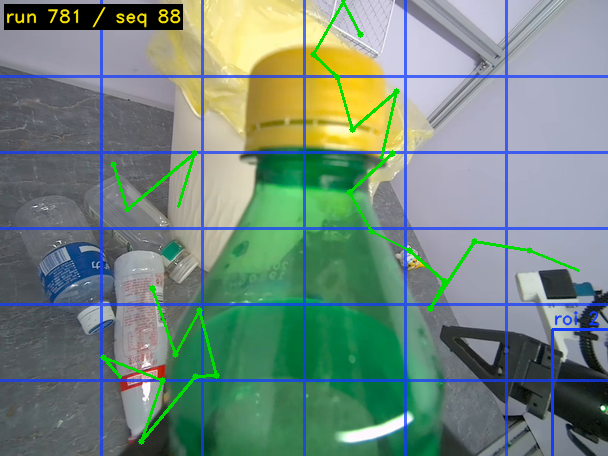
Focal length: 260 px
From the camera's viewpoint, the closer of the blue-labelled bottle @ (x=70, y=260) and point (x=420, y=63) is the blue-labelled bottle @ (x=70, y=260).
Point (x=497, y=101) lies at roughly 26.6 inches from the camera.
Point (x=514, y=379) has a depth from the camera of 10.6 inches.
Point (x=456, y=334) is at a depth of 12.5 inches.
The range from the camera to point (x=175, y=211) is 13.8 inches.
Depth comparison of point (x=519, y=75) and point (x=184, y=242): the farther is point (x=519, y=75).
